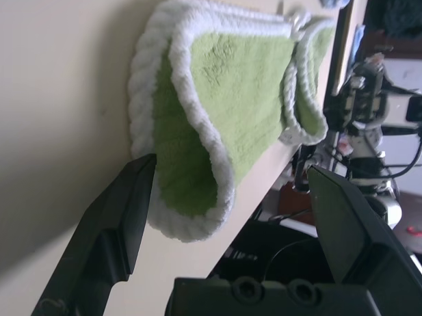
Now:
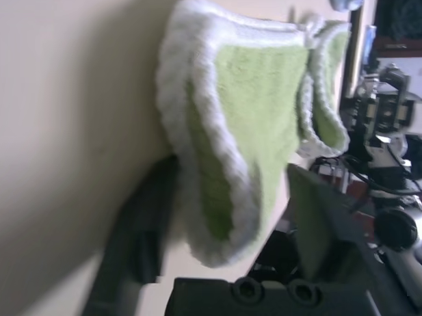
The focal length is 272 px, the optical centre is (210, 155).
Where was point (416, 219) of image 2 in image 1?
[388, 206]
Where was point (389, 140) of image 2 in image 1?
[366, 131]
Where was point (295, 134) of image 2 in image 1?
[278, 121]
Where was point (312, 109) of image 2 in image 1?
[295, 97]
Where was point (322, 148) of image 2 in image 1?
[303, 135]
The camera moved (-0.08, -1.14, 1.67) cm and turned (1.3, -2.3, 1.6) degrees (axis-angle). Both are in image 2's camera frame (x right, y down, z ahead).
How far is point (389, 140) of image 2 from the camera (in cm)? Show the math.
In image 1: (366, 131)
Lens distortion: small
With the camera's turn undone = (366, 131) rotated by (-1.3, 2.3, -1.6) degrees = (380, 132)
Parallax in x = 380 - 389 = -9 px, too small to triangulate
Estimated depth: about 42.4 cm
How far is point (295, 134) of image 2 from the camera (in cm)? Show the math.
In image 1: (278, 121)
Lens distortion: small
With the camera's turn undone = (278, 121) rotated by (-1.3, 2.3, -1.6) degrees = (289, 125)
Parallax in y = 125 - 134 = -9 px, too small to triangulate
Estimated depth: about 25.6 cm
